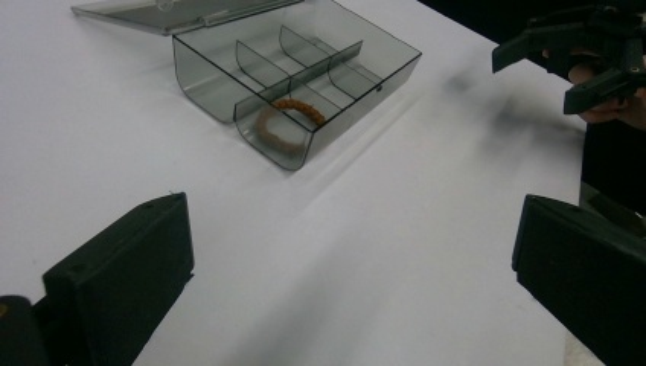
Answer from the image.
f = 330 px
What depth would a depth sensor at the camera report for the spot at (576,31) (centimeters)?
30.8 centimeters.
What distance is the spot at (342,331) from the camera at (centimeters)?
17.7 centimeters.
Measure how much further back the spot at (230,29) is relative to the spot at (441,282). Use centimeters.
4.9 centimeters.
